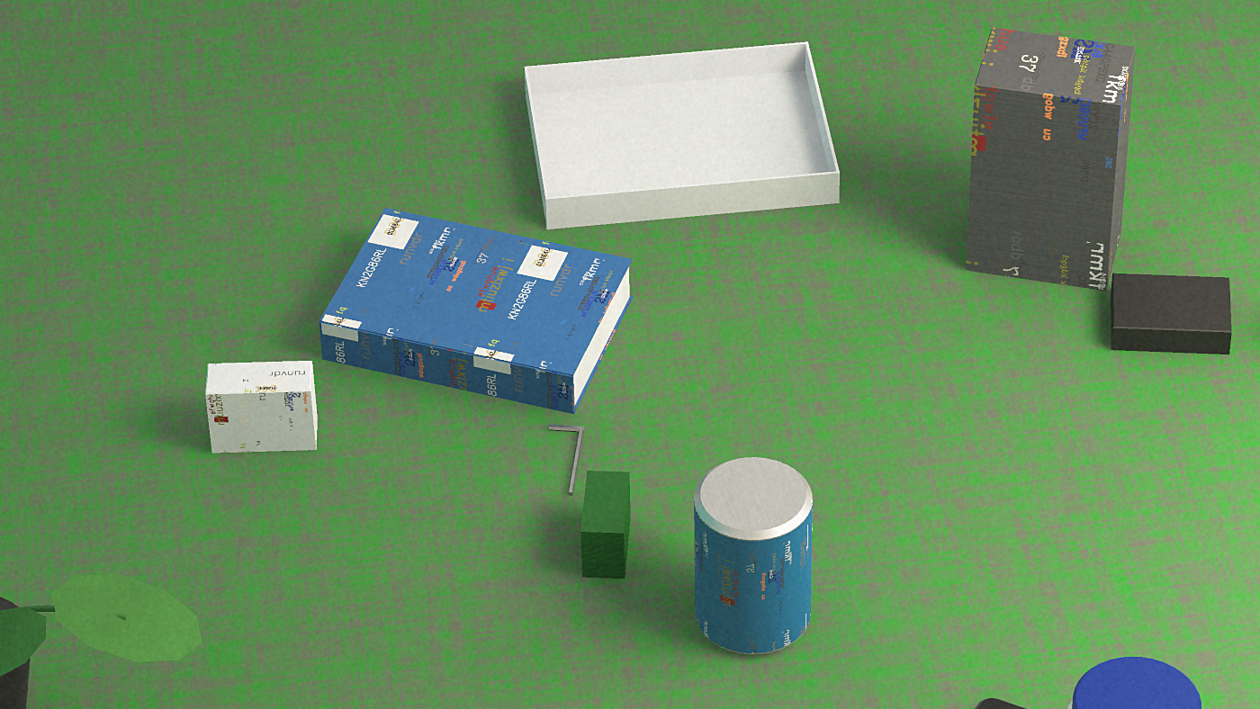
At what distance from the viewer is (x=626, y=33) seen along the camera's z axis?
3195mm

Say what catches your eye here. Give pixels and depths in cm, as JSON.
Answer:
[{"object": "box", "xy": [1048, 157], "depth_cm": 290.4}, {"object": "hex key", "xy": [576, 453], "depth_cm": 285.4}]

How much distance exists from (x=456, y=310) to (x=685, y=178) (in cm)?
23.7

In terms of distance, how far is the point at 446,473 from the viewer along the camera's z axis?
2.847 metres

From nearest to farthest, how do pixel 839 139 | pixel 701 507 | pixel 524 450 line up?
pixel 701 507 → pixel 524 450 → pixel 839 139

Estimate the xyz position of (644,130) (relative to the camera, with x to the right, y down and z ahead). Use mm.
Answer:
(11, -163, 3106)

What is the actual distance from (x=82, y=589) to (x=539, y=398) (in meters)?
0.424

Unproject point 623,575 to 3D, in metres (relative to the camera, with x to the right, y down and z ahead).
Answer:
(-0.004, 0.143, 2.770)

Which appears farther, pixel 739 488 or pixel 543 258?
pixel 543 258

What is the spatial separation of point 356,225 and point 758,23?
367 mm

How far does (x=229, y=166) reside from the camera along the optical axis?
3.089 metres

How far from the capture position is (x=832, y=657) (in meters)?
2.717

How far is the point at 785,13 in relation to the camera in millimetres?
3210

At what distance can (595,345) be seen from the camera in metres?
2.913

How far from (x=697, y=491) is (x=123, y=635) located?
0.371m

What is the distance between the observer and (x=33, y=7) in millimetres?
3231

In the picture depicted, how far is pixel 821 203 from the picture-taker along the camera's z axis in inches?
119.87

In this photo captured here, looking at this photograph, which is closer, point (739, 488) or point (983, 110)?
point (739, 488)
